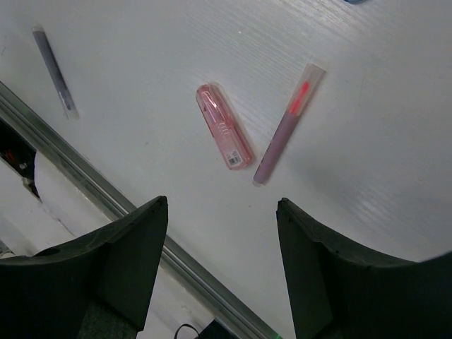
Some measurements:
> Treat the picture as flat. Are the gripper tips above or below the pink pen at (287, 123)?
below
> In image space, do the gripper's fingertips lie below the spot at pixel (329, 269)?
no
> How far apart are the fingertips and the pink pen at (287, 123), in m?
0.109 m
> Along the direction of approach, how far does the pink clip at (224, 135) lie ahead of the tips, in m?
0.108 m
